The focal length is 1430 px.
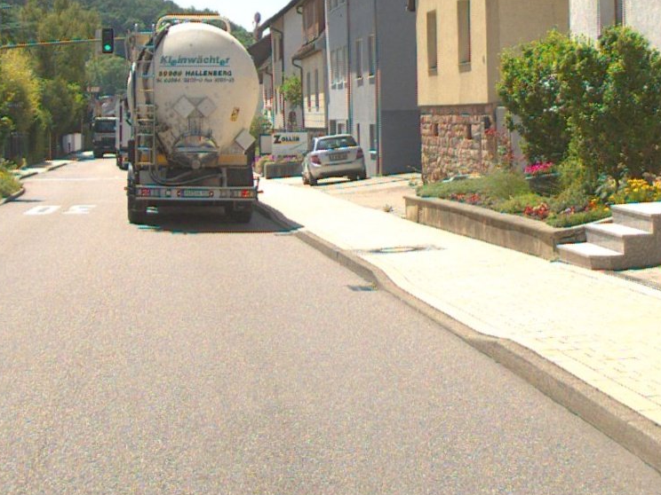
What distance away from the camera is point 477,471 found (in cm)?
676

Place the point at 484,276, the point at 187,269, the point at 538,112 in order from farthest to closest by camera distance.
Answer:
the point at 538,112, the point at 187,269, the point at 484,276

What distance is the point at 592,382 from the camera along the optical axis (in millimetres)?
8436

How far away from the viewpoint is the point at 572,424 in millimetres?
7841

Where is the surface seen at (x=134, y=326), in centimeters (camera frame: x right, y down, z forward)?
(-163, 63, 1197)

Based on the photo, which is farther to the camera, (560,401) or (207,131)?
(207,131)

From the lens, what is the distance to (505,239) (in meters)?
18.3

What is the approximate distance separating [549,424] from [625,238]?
22.4 feet

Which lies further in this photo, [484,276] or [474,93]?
[474,93]

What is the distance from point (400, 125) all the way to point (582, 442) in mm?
37309

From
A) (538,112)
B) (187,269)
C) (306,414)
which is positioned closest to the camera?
(306,414)

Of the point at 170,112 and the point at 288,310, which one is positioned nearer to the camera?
the point at 288,310

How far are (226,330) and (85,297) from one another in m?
3.12

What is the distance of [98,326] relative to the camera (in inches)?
477

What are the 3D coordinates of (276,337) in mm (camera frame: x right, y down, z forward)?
(-427, 682, 11468)

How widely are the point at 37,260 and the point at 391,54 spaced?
26194 millimetres

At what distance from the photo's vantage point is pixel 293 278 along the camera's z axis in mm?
16409

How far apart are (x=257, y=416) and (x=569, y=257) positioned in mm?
8034

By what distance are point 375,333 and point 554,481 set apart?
5132 millimetres

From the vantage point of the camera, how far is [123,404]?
836 centimetres

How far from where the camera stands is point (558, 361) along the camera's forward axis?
9.34m

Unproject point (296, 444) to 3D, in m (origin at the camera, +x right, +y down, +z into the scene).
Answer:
(-0.17, 0.95, 7.38)

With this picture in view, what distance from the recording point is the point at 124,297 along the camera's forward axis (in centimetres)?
1429
